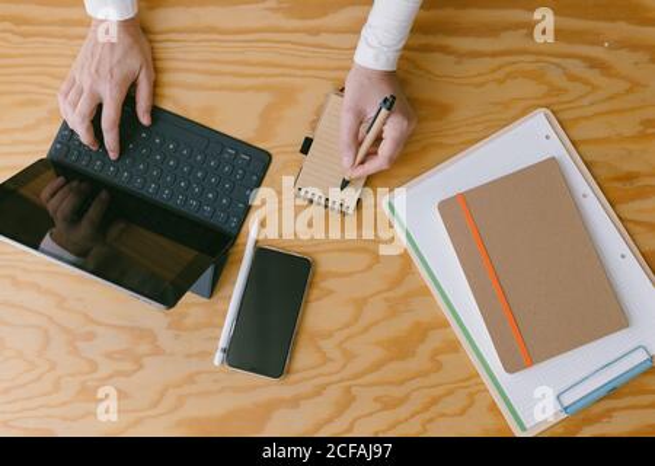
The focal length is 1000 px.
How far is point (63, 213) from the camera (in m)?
1.067
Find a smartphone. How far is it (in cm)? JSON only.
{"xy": [268, 312], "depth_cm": 112.0}
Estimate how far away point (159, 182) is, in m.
1.122
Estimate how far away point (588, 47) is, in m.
1.144
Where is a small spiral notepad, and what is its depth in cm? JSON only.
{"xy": [328, 165], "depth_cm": 113.6}
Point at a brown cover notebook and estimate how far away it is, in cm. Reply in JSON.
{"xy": [532, 265], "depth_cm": 110.3}
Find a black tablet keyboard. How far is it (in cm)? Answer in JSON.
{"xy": [173, 166], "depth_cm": 112.4}
